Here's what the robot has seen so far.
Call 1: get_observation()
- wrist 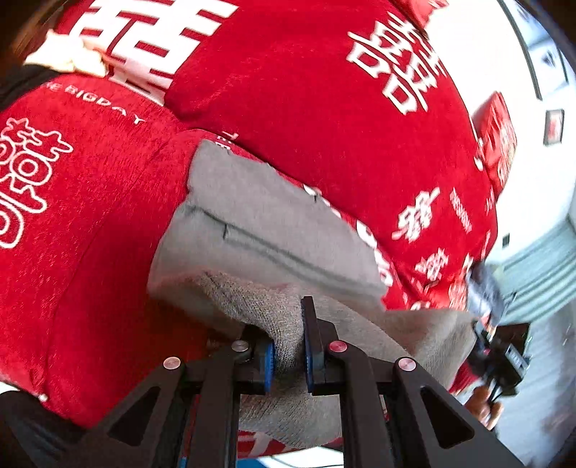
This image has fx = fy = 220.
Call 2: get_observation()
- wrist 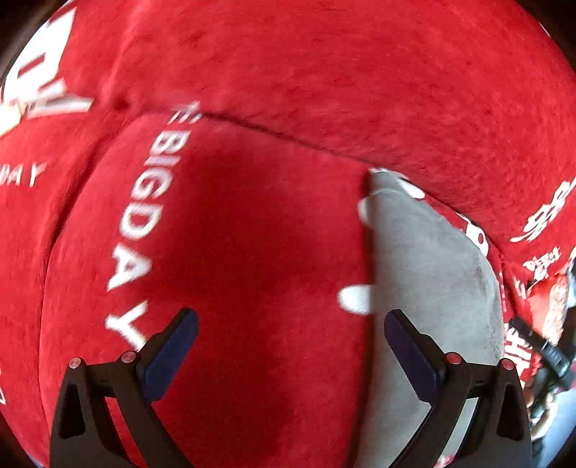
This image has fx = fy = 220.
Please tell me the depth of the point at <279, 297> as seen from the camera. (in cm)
approximately 14.9 cm
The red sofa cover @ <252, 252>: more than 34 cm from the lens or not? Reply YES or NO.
NO
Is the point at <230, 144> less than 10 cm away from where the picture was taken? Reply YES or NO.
NO
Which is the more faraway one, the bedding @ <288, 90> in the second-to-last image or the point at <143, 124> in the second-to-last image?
the bedding @ <288, 90> in the second-to-last image
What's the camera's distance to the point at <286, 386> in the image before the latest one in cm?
approximately 9.4 cm
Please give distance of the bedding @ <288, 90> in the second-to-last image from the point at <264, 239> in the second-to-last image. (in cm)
approximately 29.0 cm
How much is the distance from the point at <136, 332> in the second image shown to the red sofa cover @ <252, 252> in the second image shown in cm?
approximately 9.9 cm
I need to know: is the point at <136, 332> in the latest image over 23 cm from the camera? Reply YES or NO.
NO
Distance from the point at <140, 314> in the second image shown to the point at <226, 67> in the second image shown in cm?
approximately 18.6 cm
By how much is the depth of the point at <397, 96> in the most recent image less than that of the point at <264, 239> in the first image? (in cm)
16.9 cm
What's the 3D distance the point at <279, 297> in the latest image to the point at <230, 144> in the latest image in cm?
approximately 13.7 cm
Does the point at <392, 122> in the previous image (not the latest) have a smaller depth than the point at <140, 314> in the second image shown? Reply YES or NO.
NO
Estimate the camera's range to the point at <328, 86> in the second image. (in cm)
approximately 13.2 cm
